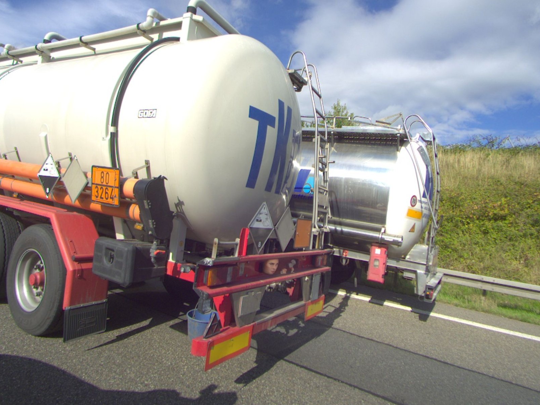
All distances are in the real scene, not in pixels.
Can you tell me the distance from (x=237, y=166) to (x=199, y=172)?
321 millimetres

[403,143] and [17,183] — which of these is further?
[403,143]

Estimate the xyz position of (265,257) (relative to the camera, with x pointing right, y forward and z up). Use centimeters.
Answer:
(-7, 460, -74)

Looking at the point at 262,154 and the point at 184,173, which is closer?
the point at 184,173

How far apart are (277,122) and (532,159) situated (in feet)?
64.7

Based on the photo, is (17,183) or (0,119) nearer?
(17,183)

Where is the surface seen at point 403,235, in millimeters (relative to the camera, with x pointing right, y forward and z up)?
(2295, 5743, -537)

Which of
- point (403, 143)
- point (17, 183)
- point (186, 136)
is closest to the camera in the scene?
point (186, 136)

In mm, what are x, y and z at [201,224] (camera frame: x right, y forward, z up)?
(-610, 2936, -186)

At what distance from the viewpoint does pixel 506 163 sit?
57.8 ft

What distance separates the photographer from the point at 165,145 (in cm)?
269

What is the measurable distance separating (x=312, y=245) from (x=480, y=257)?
9.91 meters

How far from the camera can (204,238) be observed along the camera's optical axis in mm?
3071

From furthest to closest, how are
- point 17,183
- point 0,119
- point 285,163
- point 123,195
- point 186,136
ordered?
point 0,119 > point 17,183 > point 285,163 > point 123,195 > point 186,136

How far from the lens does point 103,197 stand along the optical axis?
2.85m

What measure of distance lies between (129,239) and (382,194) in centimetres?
416

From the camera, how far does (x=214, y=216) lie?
9.49 feet

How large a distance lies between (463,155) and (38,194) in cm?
1989

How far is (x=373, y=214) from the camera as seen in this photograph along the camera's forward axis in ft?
19.1

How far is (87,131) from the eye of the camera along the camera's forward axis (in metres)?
3.24

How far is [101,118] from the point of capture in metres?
3.12

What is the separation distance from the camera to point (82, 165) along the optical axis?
9.93 ft

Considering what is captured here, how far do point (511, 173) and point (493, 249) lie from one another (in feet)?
23.9
